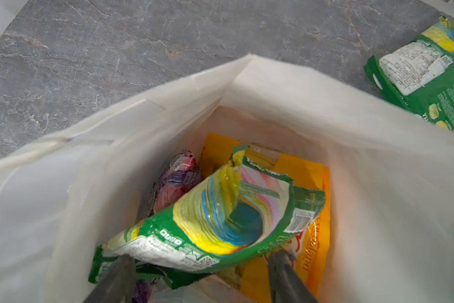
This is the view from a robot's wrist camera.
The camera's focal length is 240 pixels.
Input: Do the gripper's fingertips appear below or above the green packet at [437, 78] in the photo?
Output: In the photo, the gripper's fingertips are below the green packet at [437, 78].
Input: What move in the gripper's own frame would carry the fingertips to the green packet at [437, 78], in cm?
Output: 30.3 centimetres right, 1.1 centimetres up and 23.0 centimetres forward in the hand's frame.
